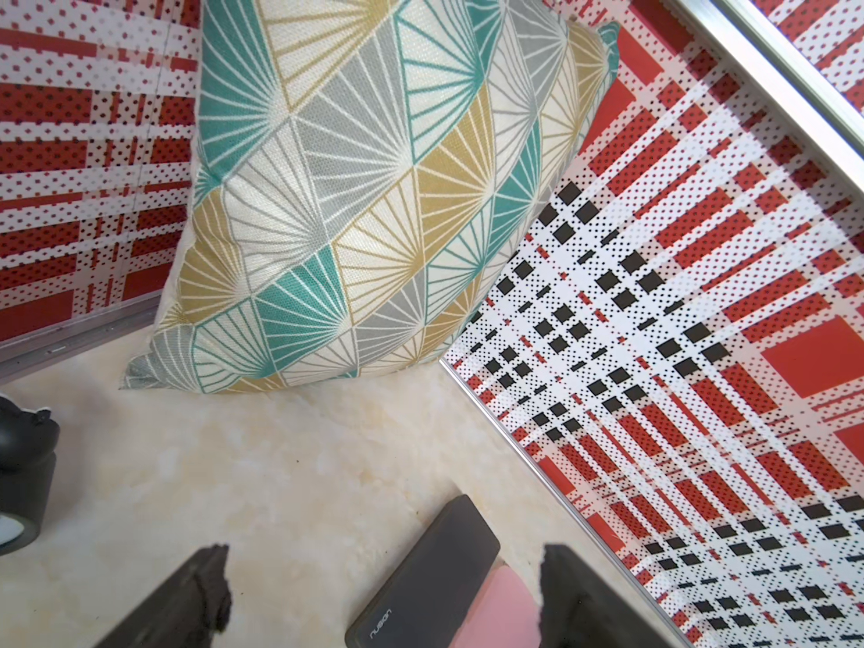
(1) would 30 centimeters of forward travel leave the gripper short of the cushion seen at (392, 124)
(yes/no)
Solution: no
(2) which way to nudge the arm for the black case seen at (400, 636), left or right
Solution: right
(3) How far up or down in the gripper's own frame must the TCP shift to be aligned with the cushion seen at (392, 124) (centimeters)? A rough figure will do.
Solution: up: 9
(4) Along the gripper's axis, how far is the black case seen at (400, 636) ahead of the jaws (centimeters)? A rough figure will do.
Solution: 12
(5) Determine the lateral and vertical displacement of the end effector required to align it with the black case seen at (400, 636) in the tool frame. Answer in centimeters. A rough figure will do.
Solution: right: 2 and down: 26
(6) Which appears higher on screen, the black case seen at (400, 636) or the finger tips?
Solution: the finger tips
